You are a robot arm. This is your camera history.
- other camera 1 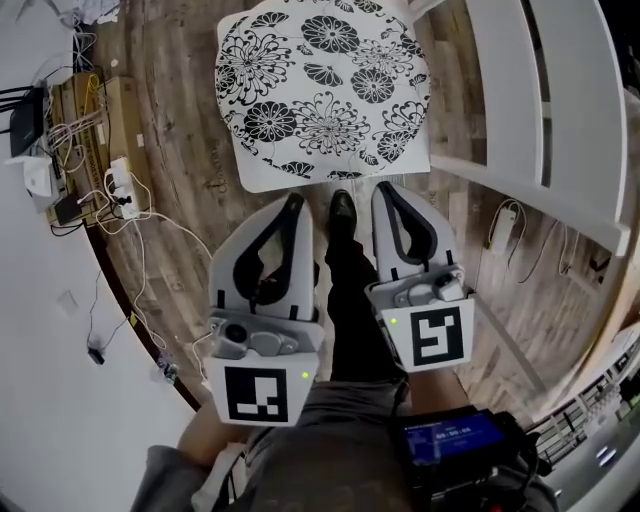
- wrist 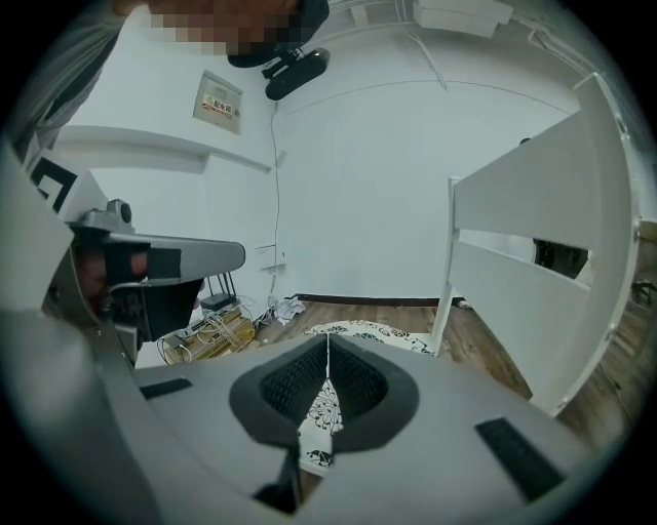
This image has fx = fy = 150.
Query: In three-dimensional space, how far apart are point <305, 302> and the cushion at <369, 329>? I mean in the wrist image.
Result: About 47.8 in.
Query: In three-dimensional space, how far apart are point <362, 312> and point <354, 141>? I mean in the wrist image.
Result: About 57.4 in.
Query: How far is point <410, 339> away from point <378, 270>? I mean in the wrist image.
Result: About 37.7 in.
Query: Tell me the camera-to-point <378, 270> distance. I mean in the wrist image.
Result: About 50.9 in.
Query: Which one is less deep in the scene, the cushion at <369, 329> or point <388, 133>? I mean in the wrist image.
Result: The cushion at <369, 329>.
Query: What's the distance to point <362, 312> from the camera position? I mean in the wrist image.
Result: About 50.5 in.
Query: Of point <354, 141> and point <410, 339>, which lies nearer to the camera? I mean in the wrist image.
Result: Point <410, 339>.
